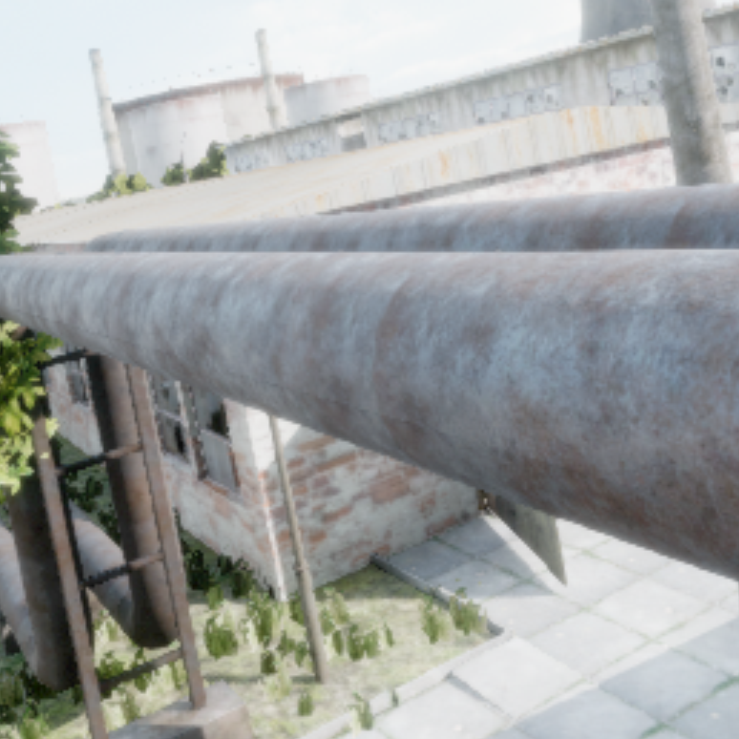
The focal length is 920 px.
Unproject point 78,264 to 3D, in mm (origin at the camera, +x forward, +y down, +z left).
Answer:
(5162, -617, 1690)

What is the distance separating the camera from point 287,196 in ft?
44.1

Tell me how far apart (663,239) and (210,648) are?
33.5 feet

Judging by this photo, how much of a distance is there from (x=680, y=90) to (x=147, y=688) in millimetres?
8649

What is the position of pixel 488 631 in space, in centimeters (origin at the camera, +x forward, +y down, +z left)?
(1144, 289, -131)

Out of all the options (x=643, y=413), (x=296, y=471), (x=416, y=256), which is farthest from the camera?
(x=296, y=471)

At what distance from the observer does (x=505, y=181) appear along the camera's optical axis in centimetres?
1425

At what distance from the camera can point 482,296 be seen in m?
2.04

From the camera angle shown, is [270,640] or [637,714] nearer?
[637,714]

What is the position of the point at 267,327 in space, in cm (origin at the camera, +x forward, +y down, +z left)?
(282, -14, 32)

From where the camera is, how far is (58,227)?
24.4m

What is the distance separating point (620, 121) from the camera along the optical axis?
1506cm

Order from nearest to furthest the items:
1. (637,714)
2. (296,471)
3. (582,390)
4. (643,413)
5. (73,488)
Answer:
(643,413) < (582,390) < (637,714) < (296,471) < (73,488)

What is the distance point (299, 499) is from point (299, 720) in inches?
125

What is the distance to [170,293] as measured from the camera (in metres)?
3.63

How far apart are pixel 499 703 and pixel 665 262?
29.6ft

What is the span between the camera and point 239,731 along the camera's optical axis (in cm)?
968

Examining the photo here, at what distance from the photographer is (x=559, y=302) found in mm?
1836

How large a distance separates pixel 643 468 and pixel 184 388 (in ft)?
43.5

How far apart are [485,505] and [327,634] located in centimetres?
399

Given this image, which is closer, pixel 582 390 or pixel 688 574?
pixel 582 390

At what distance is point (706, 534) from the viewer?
1.59 metres

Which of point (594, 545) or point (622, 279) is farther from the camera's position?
point (594, 545)
